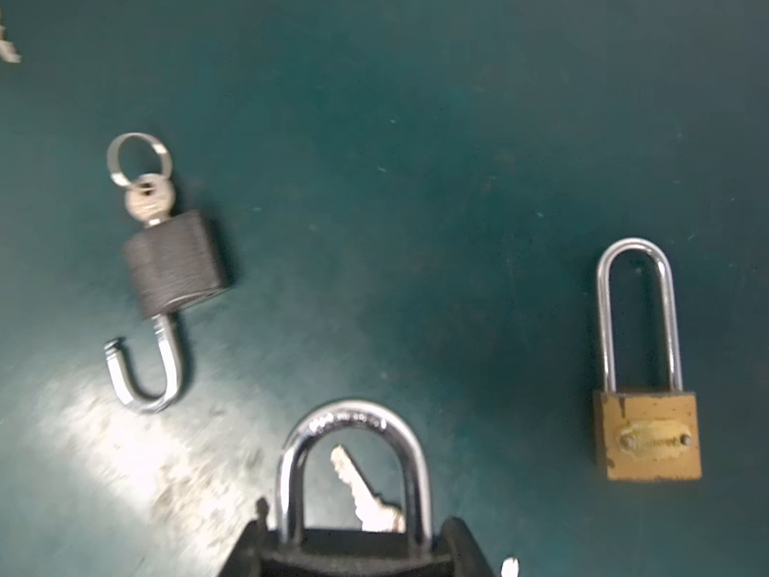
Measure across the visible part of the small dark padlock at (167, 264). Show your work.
Real span ≈ 8.9 cm
Edges: (166, 407), (168, 151)
Span in the image = √((168 − 166)² + (407 − 151)²) = 256 px
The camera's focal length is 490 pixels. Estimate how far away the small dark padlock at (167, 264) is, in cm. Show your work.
Depth = focal length × real span / span in the image = 490 × 8.9 / 256 = 17.0 cm
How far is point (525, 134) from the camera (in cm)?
17.6
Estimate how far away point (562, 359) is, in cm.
17.1
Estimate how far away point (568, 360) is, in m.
0.170
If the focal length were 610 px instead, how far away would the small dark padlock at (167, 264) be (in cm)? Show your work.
Depth = focal length × real span / span in the image = 610 × 8.9 / 256 = 21.2 cm
